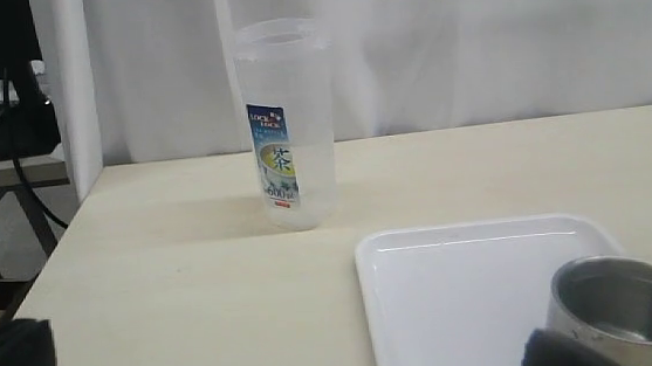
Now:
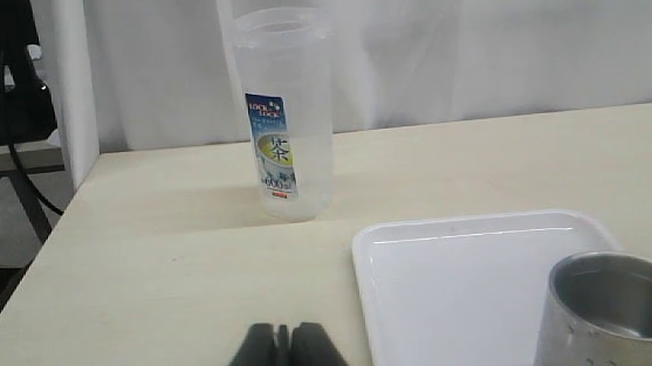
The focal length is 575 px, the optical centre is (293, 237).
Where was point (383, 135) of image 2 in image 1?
[384, 142]
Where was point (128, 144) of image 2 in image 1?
[131, 156]
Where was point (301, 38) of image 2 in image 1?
[300, 49]
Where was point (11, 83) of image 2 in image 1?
[15, 98]
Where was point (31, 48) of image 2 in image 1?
[34, 63]
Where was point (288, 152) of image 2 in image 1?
[290, 162]
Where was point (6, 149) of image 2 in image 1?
[10, 163]
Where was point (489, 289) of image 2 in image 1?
[493, 295]
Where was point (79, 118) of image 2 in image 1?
[82, 132]
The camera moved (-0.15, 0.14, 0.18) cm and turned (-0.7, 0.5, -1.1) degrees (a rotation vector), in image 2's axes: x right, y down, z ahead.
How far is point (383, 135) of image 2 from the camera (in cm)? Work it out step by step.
Match in image 1: (384, 142)
Lens distortion: small
With the camera's turn undone = (384, 142) rotated by (0.7, -0.5, 1.1) degrees = (381, 137)
Parallax in x = 381 - 383 = -2 px, too small to triangulate
Estimated depth ≈ 66.3 cm
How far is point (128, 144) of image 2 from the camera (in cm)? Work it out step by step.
Match in image 1: (131, 156)
Lens distortion: small
With the camera's turn undone = (131, 156) rotated by (0.7, -0.5, 1.1) degrees = (127, 145)
Parallax in x = 127 - 128 = -1 px, too small to triangulate
Estimated depth ≈ 68.4 cm
